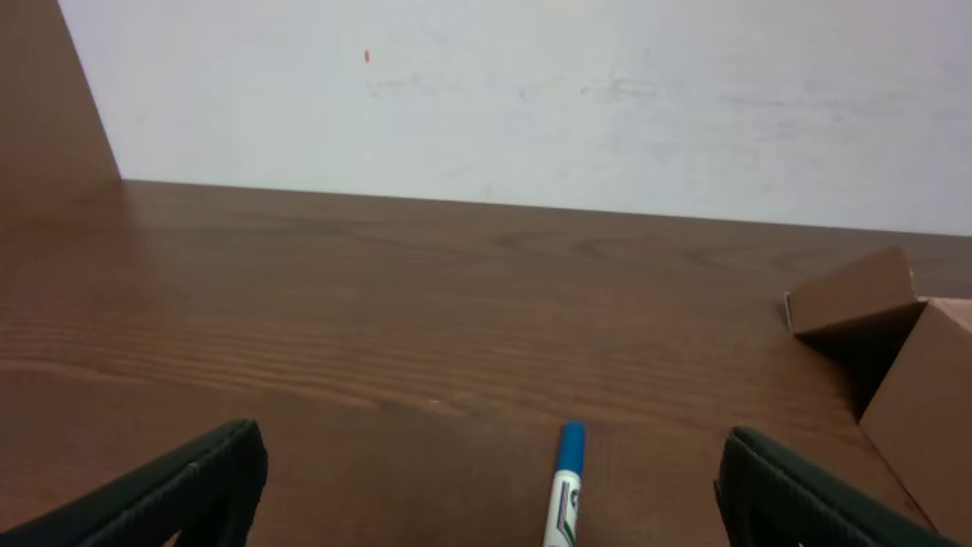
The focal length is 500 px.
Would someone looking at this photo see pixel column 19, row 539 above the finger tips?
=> No.
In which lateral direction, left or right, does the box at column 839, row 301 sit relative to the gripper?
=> Right!
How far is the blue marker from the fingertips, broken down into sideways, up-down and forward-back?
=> The move is 41 mm to the right, 146 mm down and 111 mm forward.
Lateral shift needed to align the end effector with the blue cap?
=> Best guess: 51 mm to the right.
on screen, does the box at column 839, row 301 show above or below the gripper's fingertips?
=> In the picture, the box at column 839, row 301 is above the gripper's fingertips.
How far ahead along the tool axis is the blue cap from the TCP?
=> The blue cap is 161 mm ahead.
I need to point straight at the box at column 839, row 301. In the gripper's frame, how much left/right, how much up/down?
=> The in-plane displacement from the gripper axis to the box at column 839, row 301 amounts to 251 mm to the right and 99 mm down.
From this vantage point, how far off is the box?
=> Depth: 350 mm.
